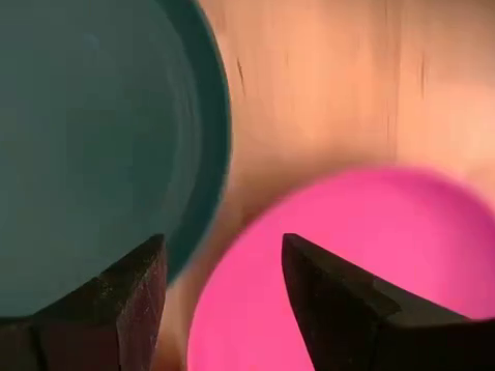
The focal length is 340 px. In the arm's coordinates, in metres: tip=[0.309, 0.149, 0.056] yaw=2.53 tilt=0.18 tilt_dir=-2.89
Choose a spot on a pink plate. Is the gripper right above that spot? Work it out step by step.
Pink plate: pixel (385, 233)
Spot straight below the gripper: (203, 193)
Error right in the picture ≈ 0.109 m
Error up in the picture ≈ -0.028 m
Picture right, in the arm's axes = (cos(yaw), sin(yaw)) = (cos(2.53), sin(2.53)) = (-0.819, 0.574)
Picture up, in the arm's axes = (-sin(yaw), cos(yaw)) = (-0.574, -0.819)
Move = error right · picture right + error up · picture up = 0.109 · (-0.819, 0.574) + (-0.028) · (-0.574, -0.819) = (-0.073, 0.085) m
New position = tip + move = (0.309, 0.149) + (-0.073, 0.085) = (0.236, 0.234) m
Distance to move = √((-0.073)² + 0.085²) = 0.112 m
Lined up (within 0.02 m)? 0.112 ≥ 0.02, so no
